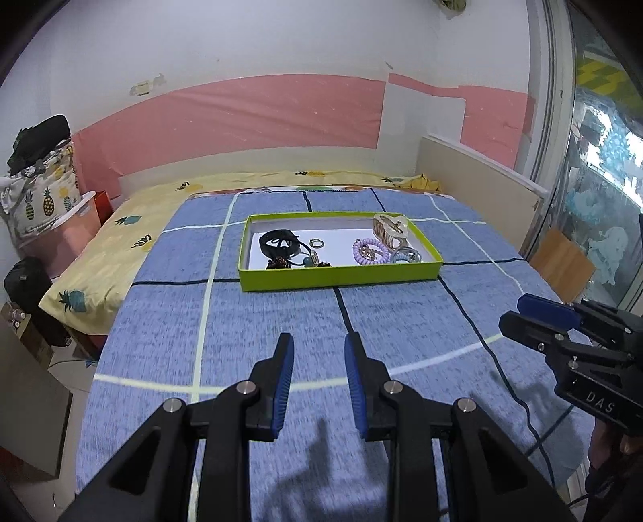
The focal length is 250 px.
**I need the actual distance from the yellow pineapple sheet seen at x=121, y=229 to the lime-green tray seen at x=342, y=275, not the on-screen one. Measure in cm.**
119.1 centimeters

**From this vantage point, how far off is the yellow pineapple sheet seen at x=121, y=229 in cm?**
Somewhere near 91.4 centimeters.

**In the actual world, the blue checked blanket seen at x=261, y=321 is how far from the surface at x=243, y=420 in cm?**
I get 20.4 centimeters.

